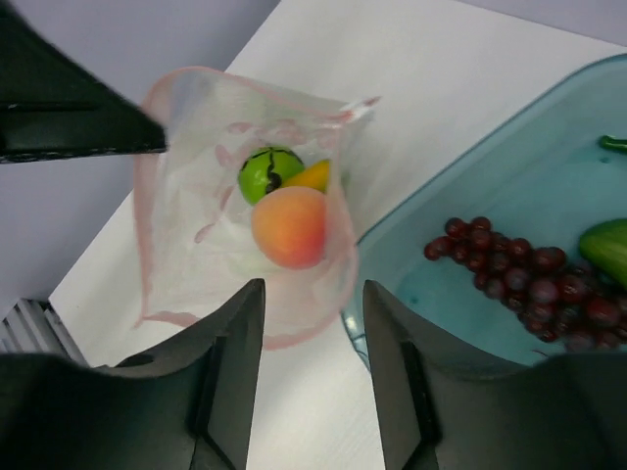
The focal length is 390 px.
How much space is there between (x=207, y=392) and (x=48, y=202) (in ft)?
2.076

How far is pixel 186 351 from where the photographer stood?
0.264ft

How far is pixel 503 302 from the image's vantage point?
340 mm

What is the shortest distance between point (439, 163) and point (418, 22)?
21.4 cm

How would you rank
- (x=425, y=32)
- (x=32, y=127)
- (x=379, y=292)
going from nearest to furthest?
(x=379, y=292)
(x=32, y=127)
(x=425, y=32)

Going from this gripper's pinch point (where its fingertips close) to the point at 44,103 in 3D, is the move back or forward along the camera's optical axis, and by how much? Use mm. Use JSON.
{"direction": "forward", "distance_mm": 22}

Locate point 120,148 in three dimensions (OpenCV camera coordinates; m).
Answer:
(-0.099, -0.046, 0.193)

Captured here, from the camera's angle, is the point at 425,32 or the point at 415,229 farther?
the point at 425,32

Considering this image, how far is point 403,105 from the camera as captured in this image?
0.480 metres

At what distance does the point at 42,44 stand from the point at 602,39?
51.4 centimetres

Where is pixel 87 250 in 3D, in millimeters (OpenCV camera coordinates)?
(-368, 18, 609)

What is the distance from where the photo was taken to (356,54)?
531 millimetres

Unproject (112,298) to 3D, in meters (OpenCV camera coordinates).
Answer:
(-0.301, 0.087, 0.559)

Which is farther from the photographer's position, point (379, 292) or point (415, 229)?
point (415, 229)

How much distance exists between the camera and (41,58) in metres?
0.168

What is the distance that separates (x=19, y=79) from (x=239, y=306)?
0.492ft

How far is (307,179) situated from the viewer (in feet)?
1.315

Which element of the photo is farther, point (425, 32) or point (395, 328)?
point (425, 32)

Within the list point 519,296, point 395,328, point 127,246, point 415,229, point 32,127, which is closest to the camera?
point 395,328

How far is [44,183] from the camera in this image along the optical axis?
1.816ft

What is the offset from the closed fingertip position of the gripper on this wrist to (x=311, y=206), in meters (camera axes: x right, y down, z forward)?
(-0.004, -0.048, 0.189)

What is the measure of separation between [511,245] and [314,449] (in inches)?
11.11

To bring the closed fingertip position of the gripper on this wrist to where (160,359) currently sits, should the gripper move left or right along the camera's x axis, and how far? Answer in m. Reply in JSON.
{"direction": "left", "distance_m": 0.029}

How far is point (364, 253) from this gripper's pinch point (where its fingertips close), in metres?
0.202

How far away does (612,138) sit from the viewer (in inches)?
14.70

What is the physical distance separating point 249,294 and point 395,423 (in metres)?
0.060

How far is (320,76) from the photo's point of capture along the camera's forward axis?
1.779 feet
